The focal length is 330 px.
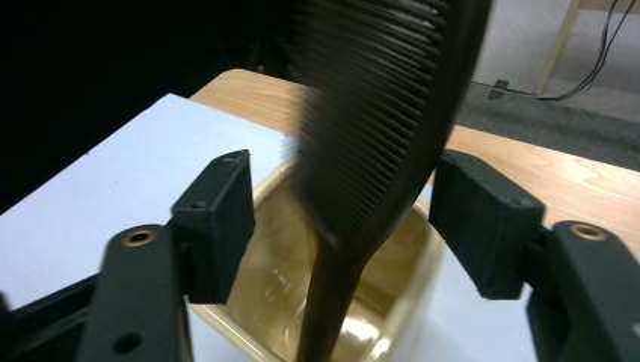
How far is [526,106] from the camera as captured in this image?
1.285 meters

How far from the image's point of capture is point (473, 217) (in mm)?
85

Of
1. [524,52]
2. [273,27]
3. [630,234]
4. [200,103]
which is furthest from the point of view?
[524,52]

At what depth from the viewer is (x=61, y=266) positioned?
0.899 feet

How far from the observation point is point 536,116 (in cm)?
124.1

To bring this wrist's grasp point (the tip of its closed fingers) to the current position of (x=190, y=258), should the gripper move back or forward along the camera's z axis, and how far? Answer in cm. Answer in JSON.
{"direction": "back", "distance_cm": 3.7}

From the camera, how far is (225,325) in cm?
11.0

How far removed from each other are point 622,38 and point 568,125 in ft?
1.913

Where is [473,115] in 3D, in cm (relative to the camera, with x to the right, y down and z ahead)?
(61.1, -26.0, 130.0)

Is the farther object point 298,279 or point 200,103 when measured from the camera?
point 200,103

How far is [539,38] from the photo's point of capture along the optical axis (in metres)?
1.567

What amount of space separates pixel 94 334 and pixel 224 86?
440mm

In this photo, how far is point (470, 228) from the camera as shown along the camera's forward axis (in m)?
0.086

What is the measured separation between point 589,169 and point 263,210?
288 millimetres

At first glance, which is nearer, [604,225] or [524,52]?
[604,225]

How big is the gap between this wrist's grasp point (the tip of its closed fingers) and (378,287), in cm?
12.6

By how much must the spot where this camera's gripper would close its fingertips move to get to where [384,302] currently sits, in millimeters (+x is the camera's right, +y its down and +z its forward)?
(33, 73, 102)

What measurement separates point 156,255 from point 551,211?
29.1 cm

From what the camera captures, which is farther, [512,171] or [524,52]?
[524,52]

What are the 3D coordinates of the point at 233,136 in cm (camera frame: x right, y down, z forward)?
(-9.2, -4.7, 34.9)

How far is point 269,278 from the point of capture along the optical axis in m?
0.180

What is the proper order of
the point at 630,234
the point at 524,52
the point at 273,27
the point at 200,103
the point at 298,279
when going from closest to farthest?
the point at 298,279, the point at 630,234, the point at 200,103, the point at 273,27, the point at 524,52

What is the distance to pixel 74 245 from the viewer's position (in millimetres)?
286

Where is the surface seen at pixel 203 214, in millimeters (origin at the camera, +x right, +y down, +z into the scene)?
(-26, 8, 73)

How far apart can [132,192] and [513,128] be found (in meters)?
1.295

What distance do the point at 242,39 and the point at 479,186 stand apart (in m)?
1.324

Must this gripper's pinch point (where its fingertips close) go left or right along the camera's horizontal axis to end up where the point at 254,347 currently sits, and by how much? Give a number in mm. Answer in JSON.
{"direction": "left", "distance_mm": 30}
